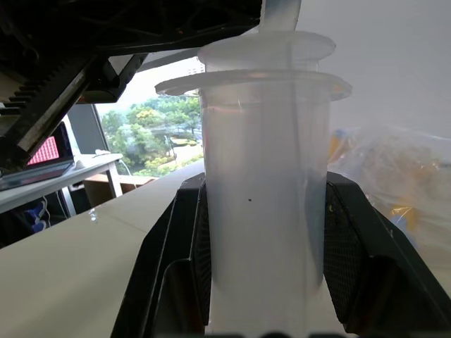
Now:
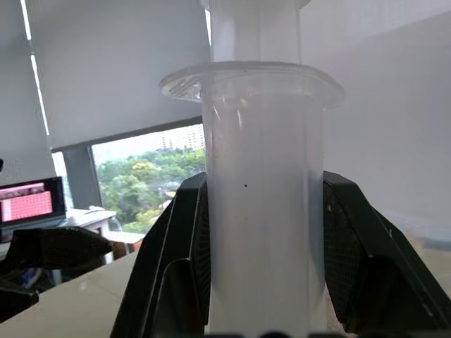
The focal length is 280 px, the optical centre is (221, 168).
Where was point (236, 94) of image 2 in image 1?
moved
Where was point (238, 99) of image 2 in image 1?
moved
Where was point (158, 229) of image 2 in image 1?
on the gripper
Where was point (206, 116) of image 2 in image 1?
moved
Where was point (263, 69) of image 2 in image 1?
moved
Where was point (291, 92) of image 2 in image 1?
moved
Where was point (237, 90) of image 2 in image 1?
moved
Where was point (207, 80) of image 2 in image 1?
moved
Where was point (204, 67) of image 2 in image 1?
moved
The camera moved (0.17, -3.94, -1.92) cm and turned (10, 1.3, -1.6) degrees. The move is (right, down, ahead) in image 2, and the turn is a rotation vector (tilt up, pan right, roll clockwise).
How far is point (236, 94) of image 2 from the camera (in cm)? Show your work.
Match in image 1: it moved, so can't triangulate
Estimated depth ≈ 7.7 cm
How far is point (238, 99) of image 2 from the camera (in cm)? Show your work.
Match in image 1: it moved, so can't triangulate
Estimated depth ≈ 7.7 cm
